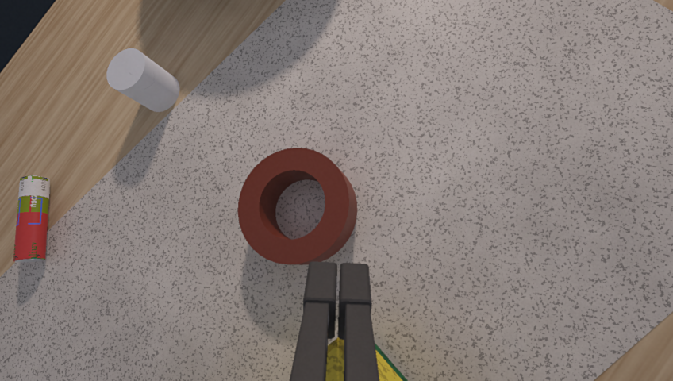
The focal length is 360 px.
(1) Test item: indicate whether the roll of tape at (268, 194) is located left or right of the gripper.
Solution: left
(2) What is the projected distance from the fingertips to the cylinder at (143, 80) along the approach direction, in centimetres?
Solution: 9.5 centimetres
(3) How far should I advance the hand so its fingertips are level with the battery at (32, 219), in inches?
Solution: 3.0 inches
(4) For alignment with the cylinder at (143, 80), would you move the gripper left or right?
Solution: left
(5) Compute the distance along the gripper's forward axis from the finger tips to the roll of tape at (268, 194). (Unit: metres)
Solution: 0.054 metres
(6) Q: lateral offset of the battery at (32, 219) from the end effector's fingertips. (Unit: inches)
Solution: left 7.1 inches
